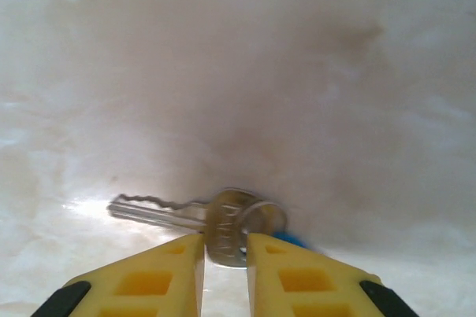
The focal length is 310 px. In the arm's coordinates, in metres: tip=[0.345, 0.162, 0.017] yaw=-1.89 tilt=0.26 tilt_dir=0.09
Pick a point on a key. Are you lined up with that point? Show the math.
Key: at (236, 212)
Going straight down, the gripper lands at: (228, 234)
Error right in the image ≈ 0.003 m
Error up in the image ≈ 0.008 m
Image right, in the arm's axes = (cos(yaw), sin(yaw)) = (cos(-1.89), sin(-1.89)) = (-0.314, -0.949)
Image up, in the arm's axes = (-sin(yaw), cos(yaw)) = (0.949, -0.314)
Move = error right × image right + error up × image up = 0.003 × (-0.314, -0.949) + 0.008 × (0.949, -0.314) = (0.007, -0.005) m
New position = tip + move = (0.345, 0.162) + (0.007, -0.005) = (0.352, 0.157) m
Length of the move = √(0.007² + (-0.005)²) = 0.009 m
Lined up (within 0.02 m)? 0.009 < 0.02, so yes
